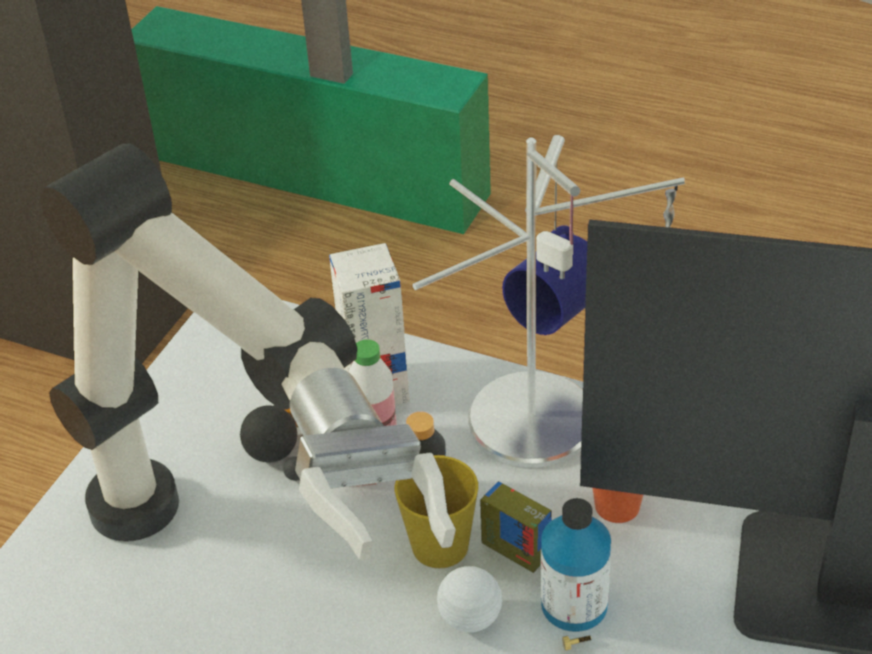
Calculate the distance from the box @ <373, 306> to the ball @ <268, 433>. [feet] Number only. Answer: 0.6
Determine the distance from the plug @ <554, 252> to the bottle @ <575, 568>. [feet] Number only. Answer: 1.0
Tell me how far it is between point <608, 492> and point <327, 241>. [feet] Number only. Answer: 6.6
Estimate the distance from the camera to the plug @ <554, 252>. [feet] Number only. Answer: 4.7
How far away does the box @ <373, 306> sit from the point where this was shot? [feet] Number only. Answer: 5.5
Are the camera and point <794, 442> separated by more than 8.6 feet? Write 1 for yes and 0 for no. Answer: 0
